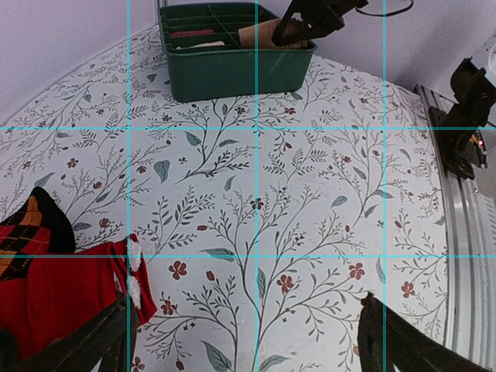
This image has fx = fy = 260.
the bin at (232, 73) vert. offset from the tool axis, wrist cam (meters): 0.075 up
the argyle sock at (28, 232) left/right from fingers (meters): 0.228 to the left
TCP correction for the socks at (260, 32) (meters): 0.019 to the right and 0.137 up
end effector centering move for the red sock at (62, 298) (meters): 0.149 to the left and 0.069 down
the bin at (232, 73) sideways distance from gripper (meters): 0.020 to the left
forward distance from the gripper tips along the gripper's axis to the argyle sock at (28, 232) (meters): 0.102
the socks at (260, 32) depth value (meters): 0.340
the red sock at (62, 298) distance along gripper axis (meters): 0.045
